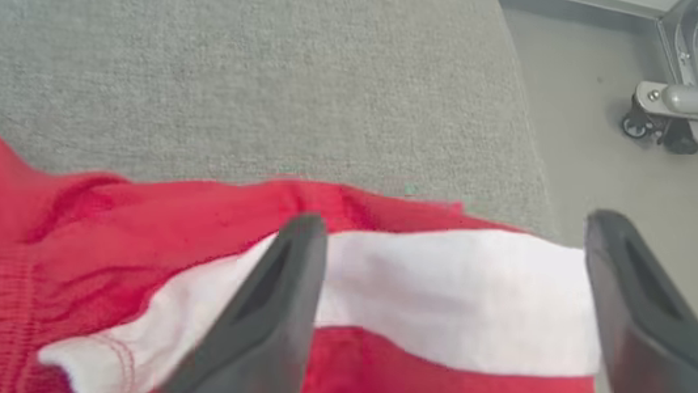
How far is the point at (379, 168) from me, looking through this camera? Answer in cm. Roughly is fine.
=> 29 centimeters
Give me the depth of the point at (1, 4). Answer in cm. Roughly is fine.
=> 28 centimeters
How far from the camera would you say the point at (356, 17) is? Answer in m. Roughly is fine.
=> 0.33 meters
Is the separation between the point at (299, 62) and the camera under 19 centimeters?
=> no
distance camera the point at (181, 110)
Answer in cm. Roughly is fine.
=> 28 centimeters
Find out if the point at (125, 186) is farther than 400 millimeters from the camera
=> no
